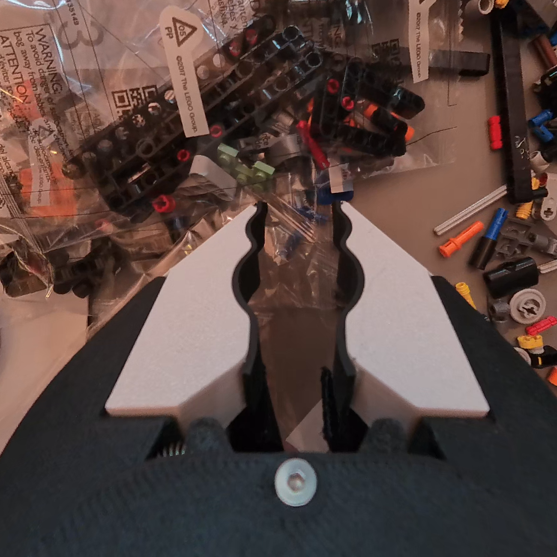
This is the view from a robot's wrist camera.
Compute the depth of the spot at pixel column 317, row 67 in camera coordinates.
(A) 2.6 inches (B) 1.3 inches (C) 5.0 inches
(C) 5.0 inches
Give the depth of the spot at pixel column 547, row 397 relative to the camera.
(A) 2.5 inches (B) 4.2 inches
(A) 2.5 inches
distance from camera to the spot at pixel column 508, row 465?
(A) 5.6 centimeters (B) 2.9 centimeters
(A) 5.6 centimeters
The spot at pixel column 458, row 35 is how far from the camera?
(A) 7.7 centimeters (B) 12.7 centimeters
(B) 12.7 centimeters
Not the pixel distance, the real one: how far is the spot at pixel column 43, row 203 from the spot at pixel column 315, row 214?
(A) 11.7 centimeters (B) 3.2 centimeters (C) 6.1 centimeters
(A) 11.7 centimeters
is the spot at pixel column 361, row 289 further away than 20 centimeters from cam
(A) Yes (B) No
(B) No
